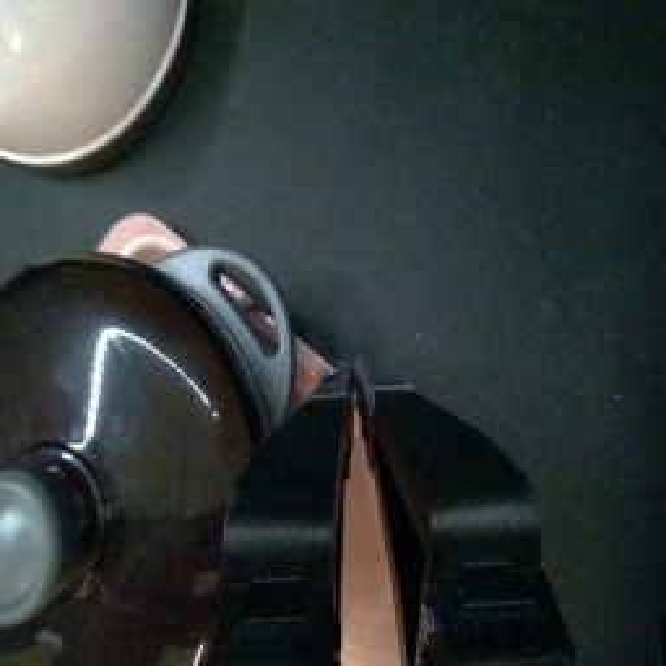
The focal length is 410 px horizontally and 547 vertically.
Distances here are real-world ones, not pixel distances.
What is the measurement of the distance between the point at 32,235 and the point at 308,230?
127 mm

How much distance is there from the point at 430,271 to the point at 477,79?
0.066 meters

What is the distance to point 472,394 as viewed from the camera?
170mm

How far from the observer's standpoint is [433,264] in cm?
17.3

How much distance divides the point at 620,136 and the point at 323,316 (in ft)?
0.450

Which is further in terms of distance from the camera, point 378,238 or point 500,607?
point 378,238

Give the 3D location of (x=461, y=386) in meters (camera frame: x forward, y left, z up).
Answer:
(0.170, -0.054, -0.016)

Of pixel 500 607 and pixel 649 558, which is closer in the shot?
pixel 500 607

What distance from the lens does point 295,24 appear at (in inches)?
7.17

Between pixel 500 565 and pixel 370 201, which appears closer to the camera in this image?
pixel 500 565

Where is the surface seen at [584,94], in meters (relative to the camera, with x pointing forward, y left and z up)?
(0.172, -0.107, 0.076)

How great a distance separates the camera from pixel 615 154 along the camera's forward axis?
17.0cm

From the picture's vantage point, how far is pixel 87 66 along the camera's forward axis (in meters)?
0.180

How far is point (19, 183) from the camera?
18.7cm

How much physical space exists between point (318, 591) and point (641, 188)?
18.2 centimetres

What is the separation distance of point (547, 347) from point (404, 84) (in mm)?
104

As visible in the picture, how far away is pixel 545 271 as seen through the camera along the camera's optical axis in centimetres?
17.0

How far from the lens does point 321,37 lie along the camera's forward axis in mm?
181

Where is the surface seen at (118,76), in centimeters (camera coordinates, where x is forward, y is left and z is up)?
(17.9, 9.5, 8.6)

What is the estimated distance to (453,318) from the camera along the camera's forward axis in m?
0.172

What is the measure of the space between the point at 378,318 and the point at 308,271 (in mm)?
34
